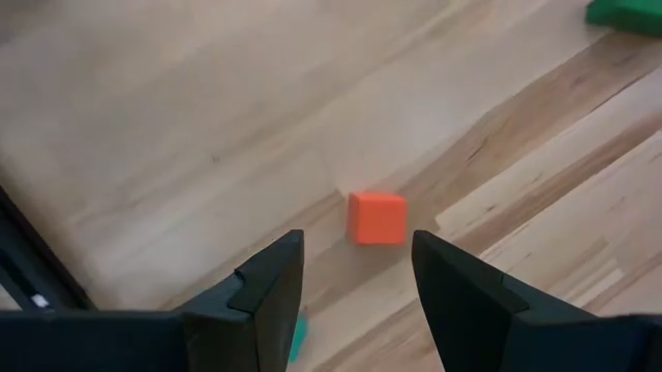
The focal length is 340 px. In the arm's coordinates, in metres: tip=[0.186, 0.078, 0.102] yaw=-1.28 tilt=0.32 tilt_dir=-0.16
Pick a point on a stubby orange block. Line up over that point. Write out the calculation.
Stubby orange block: pixel (375, 218)
Spot straight below the gripper: (324, 207)
Error right in the image ≈ 0.028 m
Error up in the image ≈ -0.004 m
Image right, in the arm's axes = (cos(yaw), sin(yaw)) = (cos(-1.28), sin(-1.28)) = (0.287, -0.958)
Image up, in the arm's axes = (-sin(yaw), cos(yaw)) = (0.958, 0.287)
Move = error right × image right + error up × image up = 0.028 × (0.287, -0.958) + (-0.004) × (0.958, 0.287) = (0.004, -0.028) m
Goal = tip + move = (0.186, 0.078) + (0.004, -0.028) = (0.190, 0.050) m
Length of the move = √(0.004² + (-0.028)²) = 0.028 m
Already lined up (within 0.02 m)? 0.028 ≥ 0.02, so no
